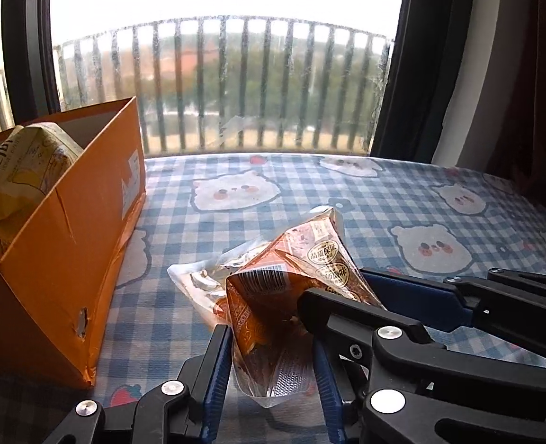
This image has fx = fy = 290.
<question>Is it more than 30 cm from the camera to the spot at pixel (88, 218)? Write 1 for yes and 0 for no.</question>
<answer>0</answer>
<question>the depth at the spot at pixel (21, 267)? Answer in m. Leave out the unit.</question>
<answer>0.085</answer>
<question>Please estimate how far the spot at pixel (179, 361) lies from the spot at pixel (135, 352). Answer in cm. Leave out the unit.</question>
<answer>3.2</answer>
